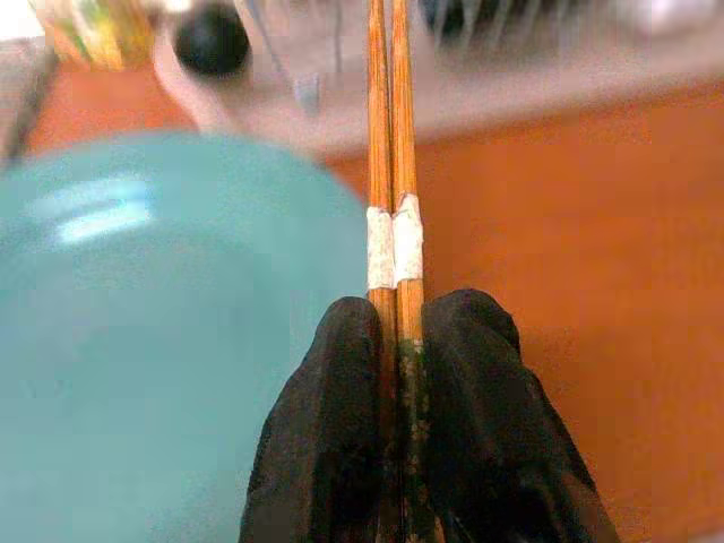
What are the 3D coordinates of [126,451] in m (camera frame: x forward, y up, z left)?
(0.149, -0.061, 0.077)

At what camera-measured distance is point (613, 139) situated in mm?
260

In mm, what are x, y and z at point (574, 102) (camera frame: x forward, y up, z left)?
(277, 101, -132)

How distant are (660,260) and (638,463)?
0.094 meters

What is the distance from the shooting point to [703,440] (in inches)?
6.03

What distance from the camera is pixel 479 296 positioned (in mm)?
89

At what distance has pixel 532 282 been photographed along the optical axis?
197mm

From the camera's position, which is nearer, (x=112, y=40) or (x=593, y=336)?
(x=593, y=336)

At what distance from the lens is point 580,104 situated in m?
0.278

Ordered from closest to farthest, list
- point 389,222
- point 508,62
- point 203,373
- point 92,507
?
point 389,222 → point 92,507 → point 203,373 → point 508,62

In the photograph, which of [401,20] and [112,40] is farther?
[112,40]

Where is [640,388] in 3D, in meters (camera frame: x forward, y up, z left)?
(0.165, -0.045, -0.104)

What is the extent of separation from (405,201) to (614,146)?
20.1 centimetres

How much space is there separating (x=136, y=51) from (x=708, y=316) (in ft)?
1.409

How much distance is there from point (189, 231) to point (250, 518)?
0.177 meters

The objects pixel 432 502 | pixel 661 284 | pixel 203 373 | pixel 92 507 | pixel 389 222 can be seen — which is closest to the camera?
pixel 432 502

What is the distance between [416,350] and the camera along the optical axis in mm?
89

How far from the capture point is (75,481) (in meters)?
0.144

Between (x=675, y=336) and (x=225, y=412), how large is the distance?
17.4 cm

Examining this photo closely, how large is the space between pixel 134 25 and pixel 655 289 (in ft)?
1.355

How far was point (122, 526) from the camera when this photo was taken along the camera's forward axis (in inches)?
5.24

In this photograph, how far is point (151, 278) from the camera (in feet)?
0.651

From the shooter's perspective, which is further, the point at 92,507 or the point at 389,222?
the point at 92,507
